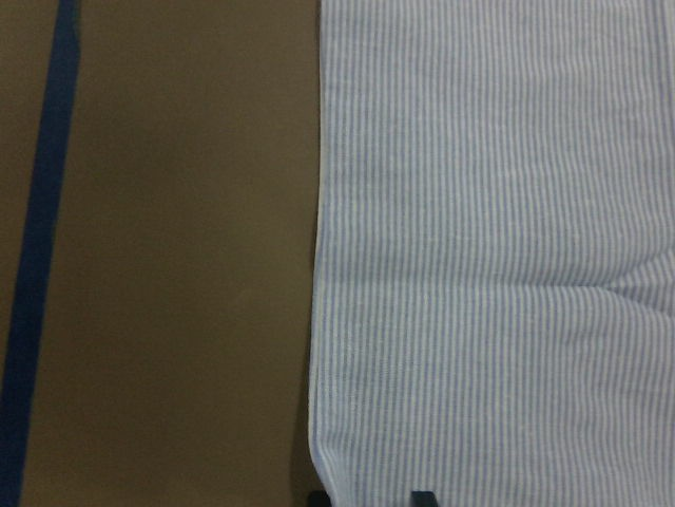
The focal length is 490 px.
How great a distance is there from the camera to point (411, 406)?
0.164m

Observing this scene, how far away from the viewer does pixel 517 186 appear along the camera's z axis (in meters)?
0.175

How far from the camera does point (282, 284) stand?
16.6 cm

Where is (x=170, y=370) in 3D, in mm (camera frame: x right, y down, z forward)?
(-55, 37, 160)

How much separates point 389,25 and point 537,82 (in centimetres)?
5.8

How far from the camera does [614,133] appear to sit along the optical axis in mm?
183

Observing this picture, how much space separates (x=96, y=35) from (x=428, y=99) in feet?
0.394

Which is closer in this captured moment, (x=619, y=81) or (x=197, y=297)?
(x=197, y=297)

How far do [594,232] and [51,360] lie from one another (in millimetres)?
188

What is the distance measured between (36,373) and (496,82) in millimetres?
186

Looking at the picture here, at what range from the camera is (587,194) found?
17.6cm

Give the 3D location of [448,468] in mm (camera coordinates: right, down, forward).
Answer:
(37, 70, 162)

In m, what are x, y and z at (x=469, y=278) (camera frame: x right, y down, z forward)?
(0.046, 0.008, 0.171)

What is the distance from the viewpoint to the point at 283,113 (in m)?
0.174

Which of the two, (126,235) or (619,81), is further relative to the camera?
(619,81)

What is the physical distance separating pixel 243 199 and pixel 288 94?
1.63 inches

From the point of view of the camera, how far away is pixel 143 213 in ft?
0.543

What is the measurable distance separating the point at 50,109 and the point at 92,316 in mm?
73

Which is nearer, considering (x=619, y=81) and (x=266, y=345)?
(x=266, y=345)

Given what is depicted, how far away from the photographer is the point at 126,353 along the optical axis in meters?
0.159

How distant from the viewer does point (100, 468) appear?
154 millimetres
